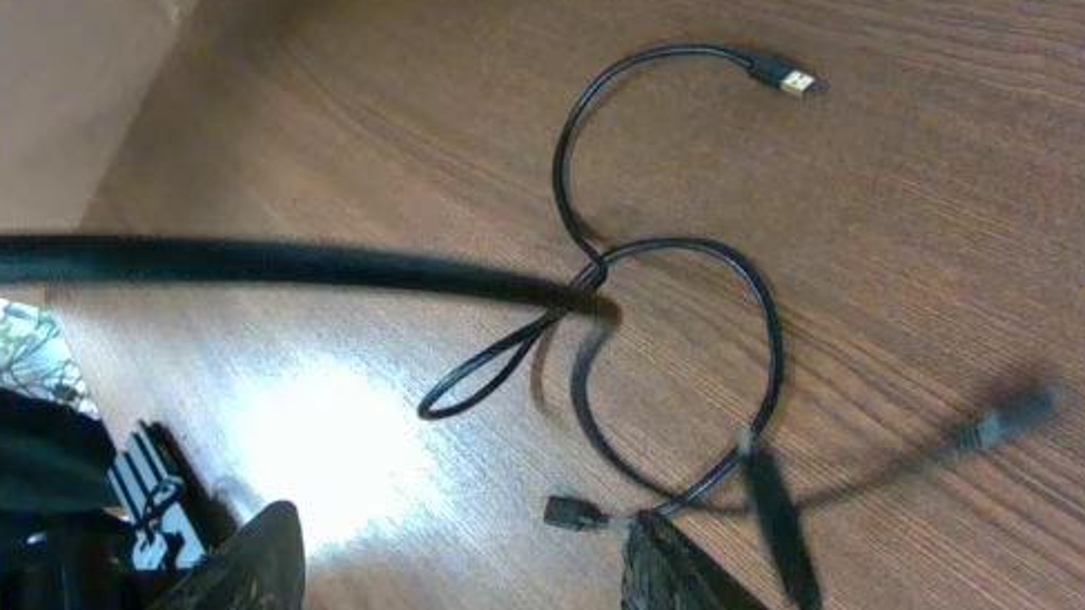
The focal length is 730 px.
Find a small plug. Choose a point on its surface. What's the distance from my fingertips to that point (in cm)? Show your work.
Where the fingertips would meet: pixel (466, 542), depth ≈ 9.5 cm
Small plug: pixel (774, 74), depth ≈ 38.3 cm
Ahead = object depth − fingertip depth = 38.3 − 9.5 = 28.8 cm
Right of the fingertips ≈ 16.3 cm
Down from the fingertips ≈ -14.3 cm
Distance = √(ahead² + right² + down²) = √(28.8² + 16.3² + (-14.3)²) = 36.1 cm
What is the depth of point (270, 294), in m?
0.61
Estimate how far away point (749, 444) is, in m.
0.34
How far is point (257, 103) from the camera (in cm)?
70.3
